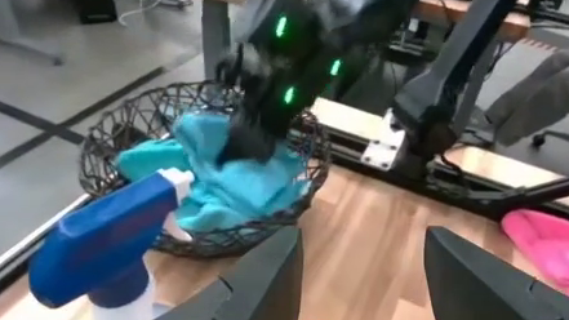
- Swiping the spray bottle at column 88, row 261 away from the gripper: right or left, from the camera's view?
= left
- If the gripper was sweeping rightward in the camera view to line up with the spray bottle at column 88, row 261 and stopped now, which describes its error, stopped short or overshot?
= overshot
